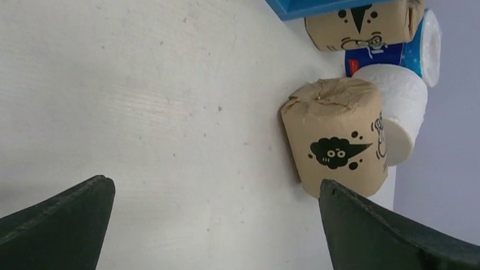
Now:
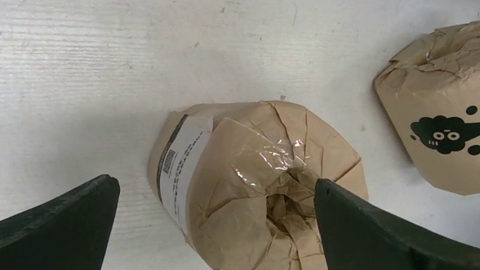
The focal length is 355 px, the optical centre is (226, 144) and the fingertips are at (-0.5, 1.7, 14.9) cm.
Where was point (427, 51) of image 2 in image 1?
[317, 93]
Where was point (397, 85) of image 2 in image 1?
[304, 112]
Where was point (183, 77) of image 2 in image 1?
[147, 69]
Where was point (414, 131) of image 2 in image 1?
[312, 150]
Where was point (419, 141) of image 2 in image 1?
[314, 158]
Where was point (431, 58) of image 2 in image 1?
[322, 97]
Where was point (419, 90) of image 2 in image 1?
[322, 116]
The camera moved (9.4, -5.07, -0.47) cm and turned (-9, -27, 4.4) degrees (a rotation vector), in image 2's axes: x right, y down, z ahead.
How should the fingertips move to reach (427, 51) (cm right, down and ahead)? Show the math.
In image 1: (317, 93)
Lens distortion: small
With the camera's turn undone = (317, 93) rotated by (9, 27, -4.4) degrees = (540, -9)
Disparity in x = 540 - 427 = 113 px
Pixels from centre = 540 - 226 = 314 px
Depth = (focal length · move right - pixels from centre · move ahead) / disparity = (355 · 9.4 - 314 · (-0.47)) / 113 = (3337 - (-147.58)) / 113 = 3484.58 / 113 = 30.8 cm
Right of the camera ≈ 17.6 cm
Down from the camera ≈ -8.1 cm
From the fingertips = (right, down, depth) - fingertips = (17.6, -8.1, 30.8) - (-0.5, 1.7, 14.9) = (18.1, -9.8, 15.9) cm
Between the fingers? no
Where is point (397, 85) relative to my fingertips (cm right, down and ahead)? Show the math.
In image 1: (304, 112)
Lens distortion: small
With the camera's turn undone = (304, 112) rotated by (9, 27, -4.4) degrees = (518, 21)
Disparity in x = 518 - 397 = 121 px
Pixels from centre = 518 - 226 = 292 px
Depth = (focal length · move right - pixels from centre · move ahead) / disparity = (355 · 9.4 - 292 · (-0.47)) / 121 = (3337 - (-137.24)) / 121 = 3474.24 / 121 = 28.7 cm
Right of the camera = (x - centre x) · depth / focal length = (397 - 226) · 28.7 / 355 = 13.8 cm
Down from the camera = (y - centre y) · depth / focal length = (85 - 144) · 28.7 / 355 = -4.8 cm
From the fingertips = (right, down, depth) - fingertips = (13.8, -4.8, 28.7) - (-0.5, 1.7, 14.9) = (14.3, -6.5, 13.8) cm
Between the fingers? no
